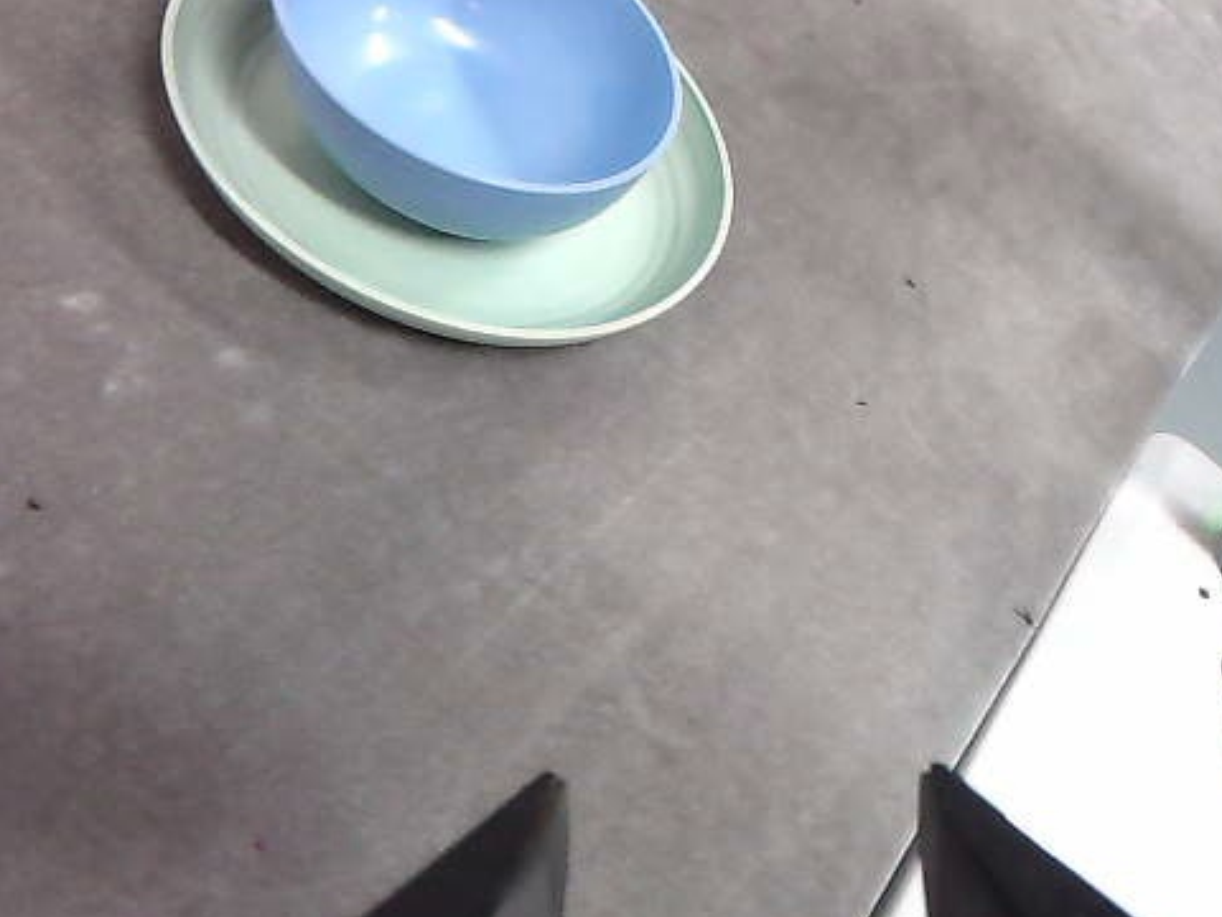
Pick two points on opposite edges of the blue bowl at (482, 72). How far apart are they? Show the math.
Physical size ≈ 13.4 cm
Opposite edges: (294, 76), (675, 76)
Apparent size = 675 − 294 = 381 px
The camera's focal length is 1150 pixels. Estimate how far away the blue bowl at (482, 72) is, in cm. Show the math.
Distance from the camera = focal length × physical size / apparent size = 1150 × 13.4 / 381 = 40.4 cm
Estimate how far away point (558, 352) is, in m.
0.41
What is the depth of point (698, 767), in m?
0.36
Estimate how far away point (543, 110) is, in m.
0.44
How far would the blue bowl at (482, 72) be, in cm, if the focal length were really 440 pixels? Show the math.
Distance from the camera = focal length × physical size / apparent size = 440 × 13.4 / 381 = 15.5 cm
